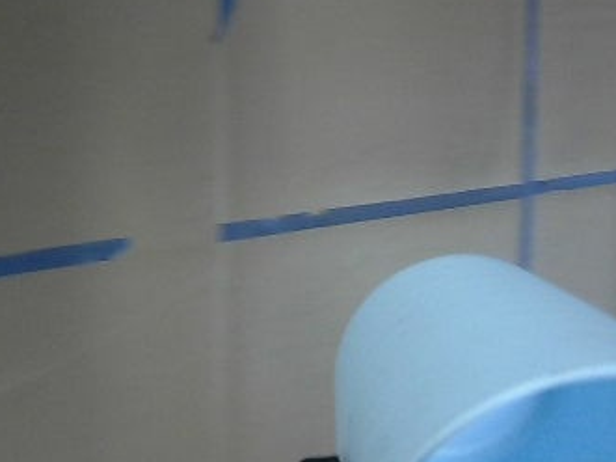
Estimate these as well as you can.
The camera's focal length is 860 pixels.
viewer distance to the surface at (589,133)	64.7 centimetres
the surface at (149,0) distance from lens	41.8 centimetres
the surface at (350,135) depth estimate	50.5 centimetres
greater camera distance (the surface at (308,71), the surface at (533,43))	the surface at (533,43)
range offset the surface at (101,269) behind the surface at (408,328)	25.7 centimetres
